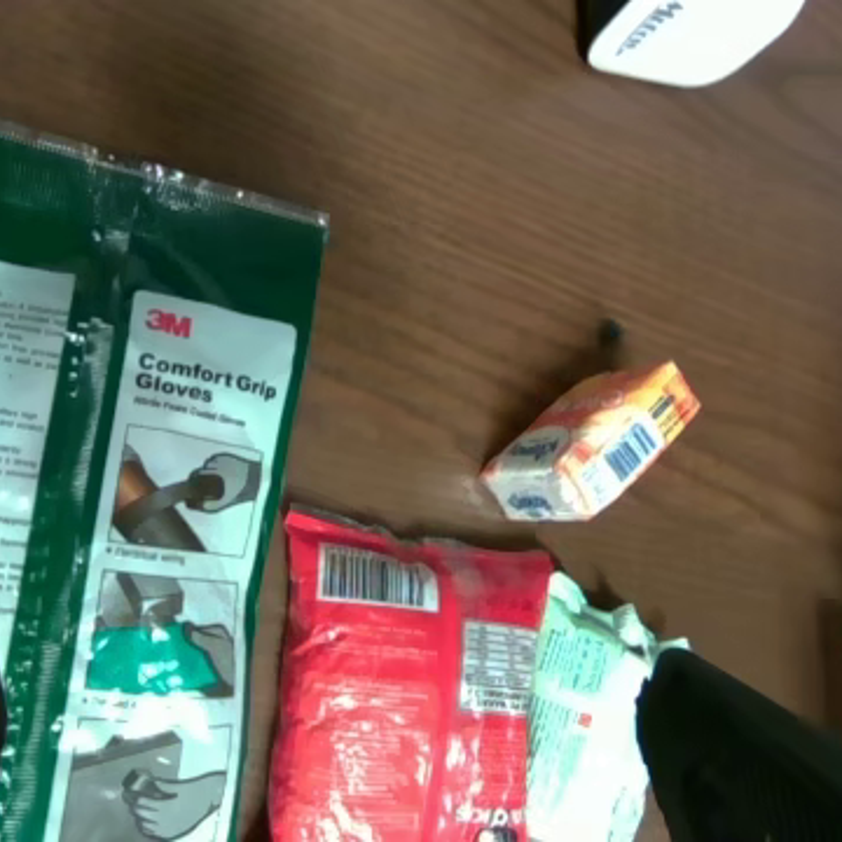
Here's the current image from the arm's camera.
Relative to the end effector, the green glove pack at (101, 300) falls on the left.
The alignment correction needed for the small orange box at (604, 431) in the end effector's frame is 4.2 inches to the right and 2.1 inches down.
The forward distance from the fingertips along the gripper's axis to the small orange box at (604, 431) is 7.1 inches.
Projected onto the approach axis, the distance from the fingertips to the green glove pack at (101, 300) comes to 6.9 inches.
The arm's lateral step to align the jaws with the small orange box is 4.2 inches to the right.
